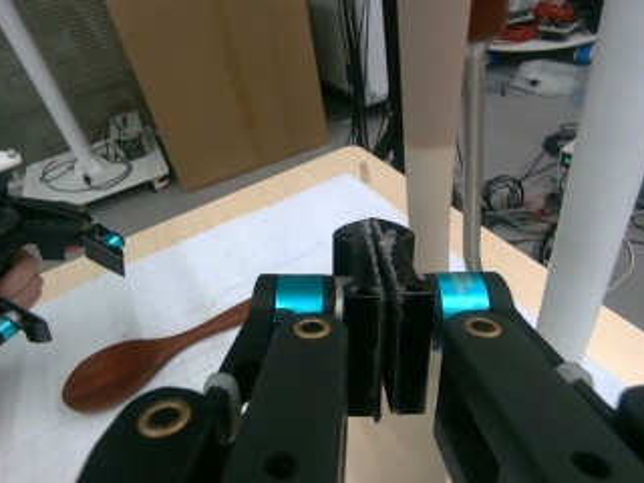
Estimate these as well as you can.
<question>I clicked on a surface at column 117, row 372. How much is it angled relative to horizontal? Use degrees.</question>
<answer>about 9 degrees</answer>
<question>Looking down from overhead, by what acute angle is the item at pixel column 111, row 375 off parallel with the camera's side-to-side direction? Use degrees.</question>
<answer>about 23 degrees</answer>
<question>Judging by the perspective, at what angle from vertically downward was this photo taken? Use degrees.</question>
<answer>about 53 degrees</answer>
